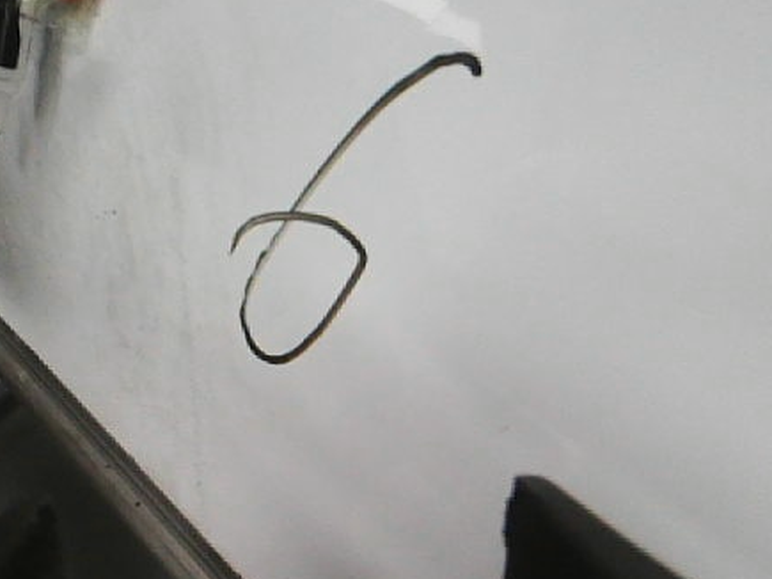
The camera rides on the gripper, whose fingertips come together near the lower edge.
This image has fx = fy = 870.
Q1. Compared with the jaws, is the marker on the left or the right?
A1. Left.

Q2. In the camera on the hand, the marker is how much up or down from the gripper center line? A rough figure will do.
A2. 2 inches up.

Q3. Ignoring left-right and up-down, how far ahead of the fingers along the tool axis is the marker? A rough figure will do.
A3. 8 inches.

